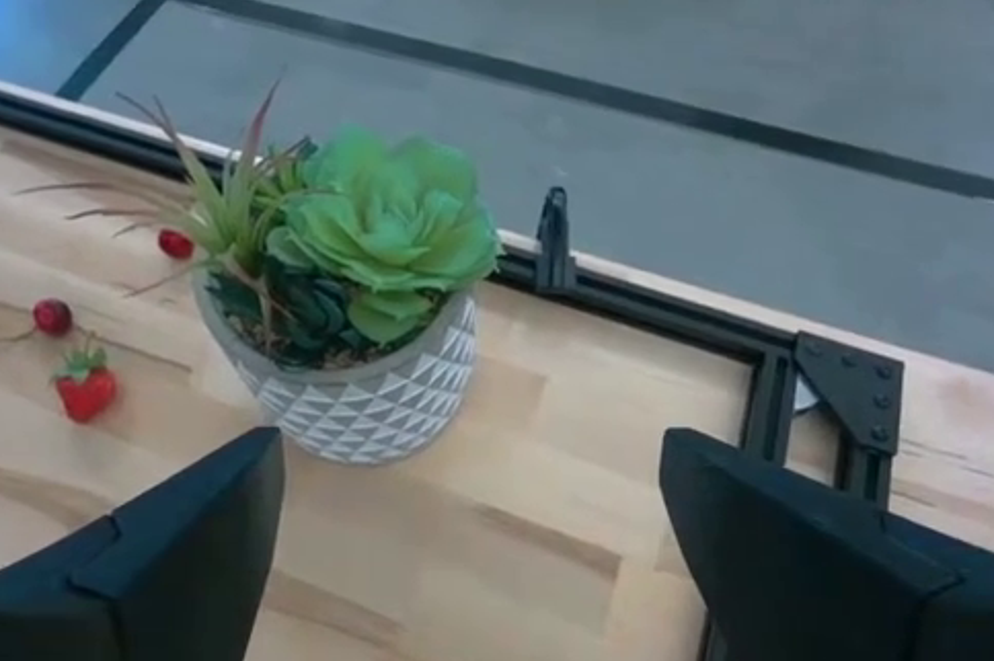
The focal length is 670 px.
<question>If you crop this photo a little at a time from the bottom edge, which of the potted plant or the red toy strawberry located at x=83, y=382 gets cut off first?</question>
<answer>The red toy strawberry</answer>
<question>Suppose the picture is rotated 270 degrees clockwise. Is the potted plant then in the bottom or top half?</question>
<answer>Bottom</answer>
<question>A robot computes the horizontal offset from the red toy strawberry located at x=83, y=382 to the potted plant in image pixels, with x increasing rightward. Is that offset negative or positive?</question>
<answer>Positive</answer>
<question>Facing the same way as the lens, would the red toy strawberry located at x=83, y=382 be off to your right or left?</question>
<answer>Left</answer>
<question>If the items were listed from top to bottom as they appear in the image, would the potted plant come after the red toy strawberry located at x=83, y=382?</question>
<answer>No</answer>
